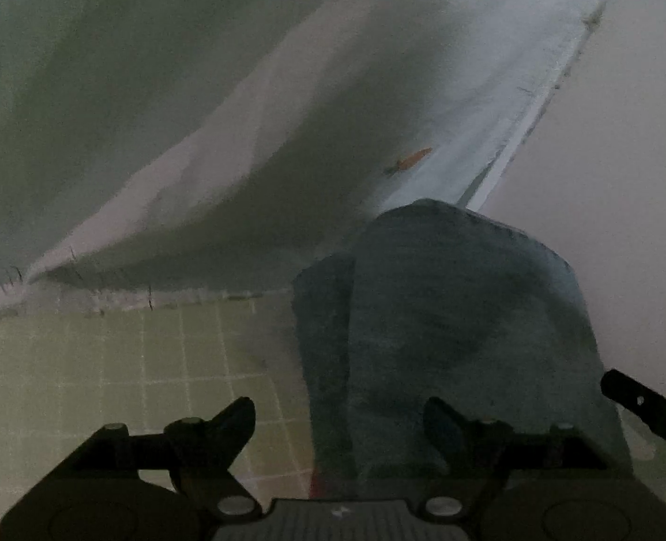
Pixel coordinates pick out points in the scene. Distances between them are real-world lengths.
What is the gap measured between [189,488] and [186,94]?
23.3 centimetres

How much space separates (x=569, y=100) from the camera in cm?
29.0

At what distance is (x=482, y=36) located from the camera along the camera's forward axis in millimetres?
244

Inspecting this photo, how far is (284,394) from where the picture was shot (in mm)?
293

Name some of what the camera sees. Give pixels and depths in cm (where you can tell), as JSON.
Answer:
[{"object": "green gridded mat", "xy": [129, 369], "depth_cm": 25.2}, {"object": "denim garment", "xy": [458, 336]}]

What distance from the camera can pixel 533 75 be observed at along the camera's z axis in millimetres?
286

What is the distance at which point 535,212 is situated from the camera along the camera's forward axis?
33.9cm

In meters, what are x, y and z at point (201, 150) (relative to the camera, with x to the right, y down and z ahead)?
(-0.094, -0.089, 0.232)

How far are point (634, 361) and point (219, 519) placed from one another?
0.354 m

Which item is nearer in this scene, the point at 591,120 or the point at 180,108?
the point at 180,108

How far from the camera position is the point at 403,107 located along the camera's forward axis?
276mm

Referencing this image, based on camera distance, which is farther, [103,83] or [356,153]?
[356,153]

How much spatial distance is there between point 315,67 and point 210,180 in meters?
0.114

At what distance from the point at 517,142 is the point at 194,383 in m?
0.418

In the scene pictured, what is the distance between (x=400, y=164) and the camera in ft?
1.069

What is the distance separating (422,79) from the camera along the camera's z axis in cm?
26.1

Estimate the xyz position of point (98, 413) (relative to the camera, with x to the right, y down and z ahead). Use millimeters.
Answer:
(-184, 104, 212)

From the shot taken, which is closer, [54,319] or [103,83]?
[103,83]
